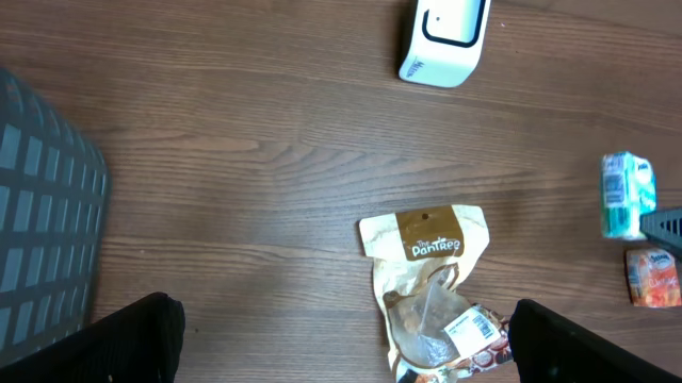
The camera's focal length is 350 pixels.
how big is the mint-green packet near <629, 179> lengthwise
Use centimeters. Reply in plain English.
The longest side of the mint-green packet near <629, 179> is approximately 8.0 cm.
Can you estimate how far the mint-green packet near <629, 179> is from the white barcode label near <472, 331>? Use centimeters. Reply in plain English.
The white barcode label near <472, 331> and the mint-green packet near <629, 179> are 21.0 cm apart.
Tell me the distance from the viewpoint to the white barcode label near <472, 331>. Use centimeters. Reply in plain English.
The depth of the white barcode label near <472, 331> is 36.8 cm.
